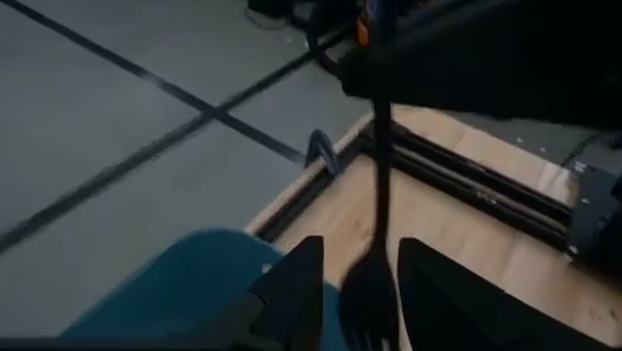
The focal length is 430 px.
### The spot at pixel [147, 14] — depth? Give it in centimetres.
283.5 cm.

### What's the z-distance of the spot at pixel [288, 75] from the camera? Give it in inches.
96.4 in.

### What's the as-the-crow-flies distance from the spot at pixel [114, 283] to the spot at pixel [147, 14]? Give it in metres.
2.047 m.

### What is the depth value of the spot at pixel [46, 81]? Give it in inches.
86.1 in.

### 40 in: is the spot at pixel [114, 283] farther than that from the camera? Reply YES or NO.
YES.

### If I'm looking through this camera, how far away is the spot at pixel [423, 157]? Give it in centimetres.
63.9 cm.

